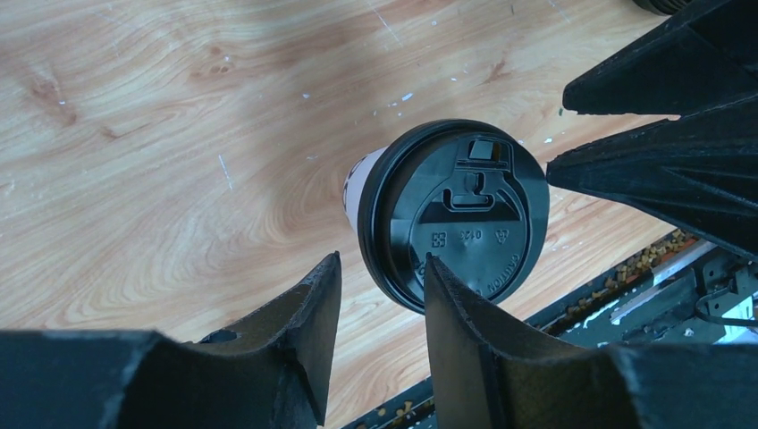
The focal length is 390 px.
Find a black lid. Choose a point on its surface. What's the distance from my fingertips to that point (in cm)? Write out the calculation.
Where the fingertips would meet: pixel (382, 263), depth: about 14.9 cm
Black lid: pixel (456, 197), depth: about 15.7 cm
Forward = object depth - fingertip depth = 15.7 - 14.9 = 0.8 cm
Right of the fingertips: about 3.0 cm
Down from the fingertips: about -2.6 cm
Total distance = sqrt(forward^2 + right^2 + down^2) = sqrt(0.8^2 + 3.0^2 + (-2.6)^2) = 4.0 cm
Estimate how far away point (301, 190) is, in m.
0.260
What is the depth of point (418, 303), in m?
0.165
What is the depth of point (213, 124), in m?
0.238
